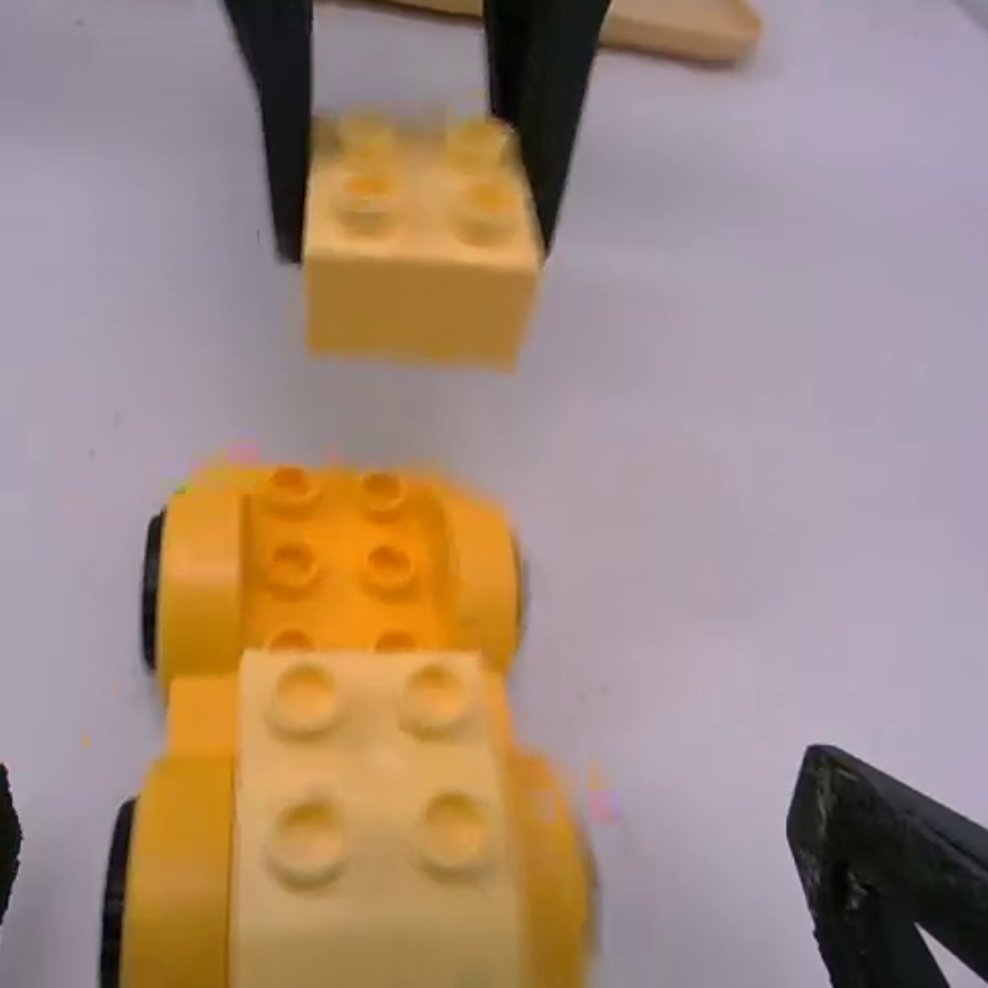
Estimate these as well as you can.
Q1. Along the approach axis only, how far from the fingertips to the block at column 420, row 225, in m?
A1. Approximately 0.049 meters

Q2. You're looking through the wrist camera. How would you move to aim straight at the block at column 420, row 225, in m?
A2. 0.003 meters to the right / 0.058 meters up

